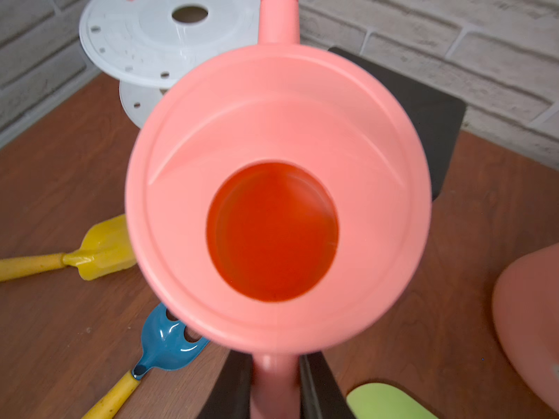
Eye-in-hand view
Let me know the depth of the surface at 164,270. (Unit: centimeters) 7 cm.
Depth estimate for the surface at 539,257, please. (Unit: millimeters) 252 mm.
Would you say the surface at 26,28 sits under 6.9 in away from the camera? No.
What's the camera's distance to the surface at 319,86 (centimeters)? 8 cm.
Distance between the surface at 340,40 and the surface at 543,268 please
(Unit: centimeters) 42 cm.
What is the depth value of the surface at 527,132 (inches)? 17 in.
